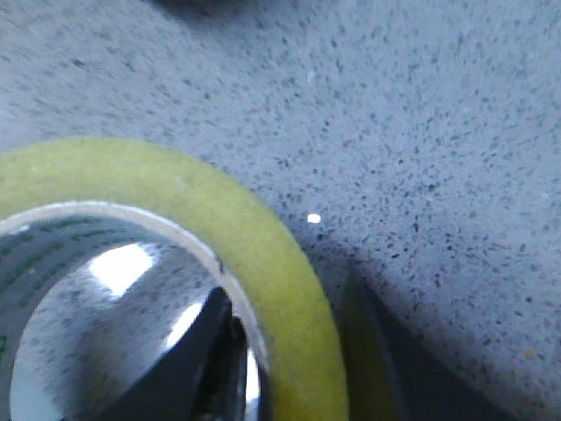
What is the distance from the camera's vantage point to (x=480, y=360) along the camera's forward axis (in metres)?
0.189

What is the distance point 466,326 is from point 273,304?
110 millimetres

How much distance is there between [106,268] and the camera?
0.681 feet

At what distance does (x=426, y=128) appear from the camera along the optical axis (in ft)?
0.696

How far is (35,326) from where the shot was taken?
0.204 meters

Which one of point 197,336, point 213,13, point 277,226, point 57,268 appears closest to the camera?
point 197,336

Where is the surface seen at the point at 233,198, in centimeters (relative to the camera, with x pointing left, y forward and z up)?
(1.0, 11.4, 0.3)

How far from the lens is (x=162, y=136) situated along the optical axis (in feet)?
0.724

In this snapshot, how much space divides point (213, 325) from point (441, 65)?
16.6cm

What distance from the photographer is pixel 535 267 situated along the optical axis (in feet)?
0.639

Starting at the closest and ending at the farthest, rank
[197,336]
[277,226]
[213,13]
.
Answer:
[197,336], [277,226], [213,13]

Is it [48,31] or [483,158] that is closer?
[483,158]

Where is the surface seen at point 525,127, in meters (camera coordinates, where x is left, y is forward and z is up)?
(-0.096, 0.209, 0.033)

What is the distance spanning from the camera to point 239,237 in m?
0.111

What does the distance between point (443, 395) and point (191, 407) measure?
34 mm

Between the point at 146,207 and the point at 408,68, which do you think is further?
the point at 408,68

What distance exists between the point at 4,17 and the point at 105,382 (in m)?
0.170

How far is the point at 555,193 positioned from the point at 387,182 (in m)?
0.062

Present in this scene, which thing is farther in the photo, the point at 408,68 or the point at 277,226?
the point at 408,68

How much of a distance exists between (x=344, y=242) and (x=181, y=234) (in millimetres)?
103

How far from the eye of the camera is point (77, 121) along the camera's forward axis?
0.741ft

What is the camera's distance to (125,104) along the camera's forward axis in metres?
0.226

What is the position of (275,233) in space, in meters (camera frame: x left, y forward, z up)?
(0.001, 0.112, -0.005)
